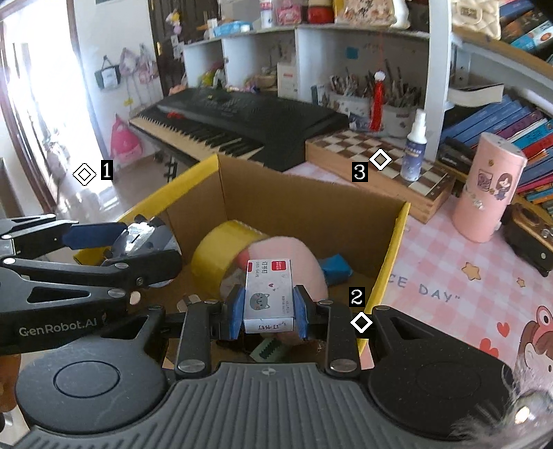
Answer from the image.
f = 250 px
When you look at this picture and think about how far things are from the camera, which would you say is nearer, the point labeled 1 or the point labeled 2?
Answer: the point labeled 2
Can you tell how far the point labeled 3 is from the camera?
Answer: 0.43 m
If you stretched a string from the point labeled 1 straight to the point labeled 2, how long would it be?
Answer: 3.00 m
